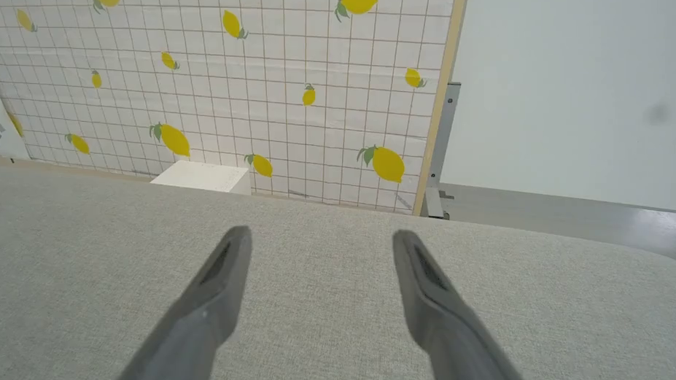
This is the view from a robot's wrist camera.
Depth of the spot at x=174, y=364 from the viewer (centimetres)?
Roughly 6.4 centimetres from the viewpoint.
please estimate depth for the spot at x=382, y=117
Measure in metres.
Maybe 0.847 metres.
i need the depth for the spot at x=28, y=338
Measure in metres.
Approximately 0.232 metres.
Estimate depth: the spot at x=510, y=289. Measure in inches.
That's 12.9 inches.
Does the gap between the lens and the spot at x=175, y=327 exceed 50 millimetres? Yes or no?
yes
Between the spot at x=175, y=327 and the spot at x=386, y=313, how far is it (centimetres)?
The distance is about 23.1 centimetres.
